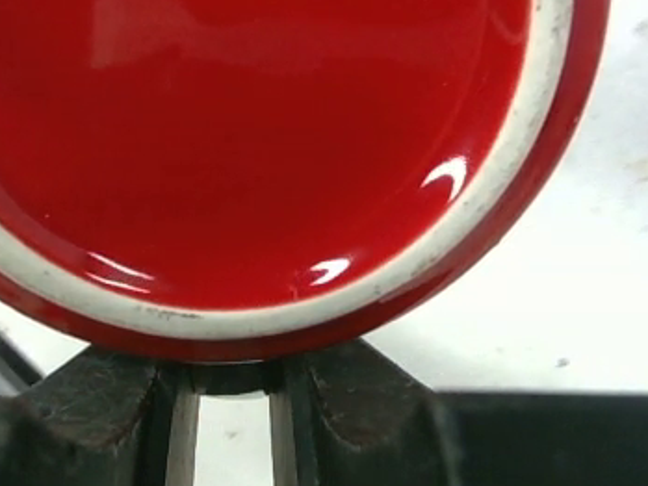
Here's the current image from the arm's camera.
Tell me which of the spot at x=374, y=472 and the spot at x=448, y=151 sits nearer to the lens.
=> the spot at x=374, y=472
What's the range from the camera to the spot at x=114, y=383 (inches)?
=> 3.2 inches
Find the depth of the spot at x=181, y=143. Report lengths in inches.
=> 3.1 inches
